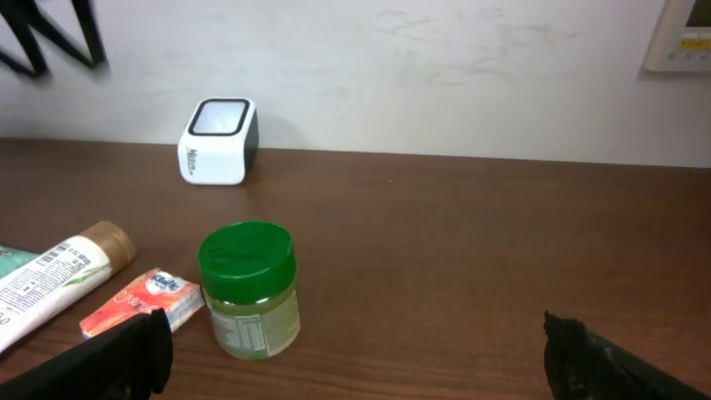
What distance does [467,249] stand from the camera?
0.41 m

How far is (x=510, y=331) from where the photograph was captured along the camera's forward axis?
1.027ft

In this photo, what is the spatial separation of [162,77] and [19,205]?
0.882ft

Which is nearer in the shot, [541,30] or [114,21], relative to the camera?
[541,30]

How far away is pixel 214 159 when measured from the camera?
0.51 meters

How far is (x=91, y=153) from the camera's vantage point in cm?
62.4

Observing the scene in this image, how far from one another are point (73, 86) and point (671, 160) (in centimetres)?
96.7

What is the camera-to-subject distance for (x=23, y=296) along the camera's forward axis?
28.9 centimetres

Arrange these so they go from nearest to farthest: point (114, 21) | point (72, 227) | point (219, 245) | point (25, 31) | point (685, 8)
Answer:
point (219, 245) < point (25, 31) < point (72, 227) < point (685, 8) < point (114, 21)

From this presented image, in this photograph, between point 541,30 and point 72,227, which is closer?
point 72,227

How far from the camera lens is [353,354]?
29.2 cm

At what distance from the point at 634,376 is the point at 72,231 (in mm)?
520

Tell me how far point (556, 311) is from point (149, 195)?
0.49 meters

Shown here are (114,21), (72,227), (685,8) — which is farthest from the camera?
(114,21)

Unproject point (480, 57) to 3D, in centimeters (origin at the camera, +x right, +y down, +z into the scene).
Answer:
(17.8, -20.3, 54.7)

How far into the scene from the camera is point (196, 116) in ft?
1.78

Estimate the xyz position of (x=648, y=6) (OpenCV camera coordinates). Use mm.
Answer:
(378, -249, 496)

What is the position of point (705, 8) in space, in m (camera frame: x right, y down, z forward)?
(0.438, -0.239, 0.485)

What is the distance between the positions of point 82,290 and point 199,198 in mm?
198

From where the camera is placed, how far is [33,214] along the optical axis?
1.507ft

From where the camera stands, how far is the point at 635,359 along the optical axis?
0.07m

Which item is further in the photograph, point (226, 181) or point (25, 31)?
point (226, 181)

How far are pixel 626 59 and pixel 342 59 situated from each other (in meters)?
0.40
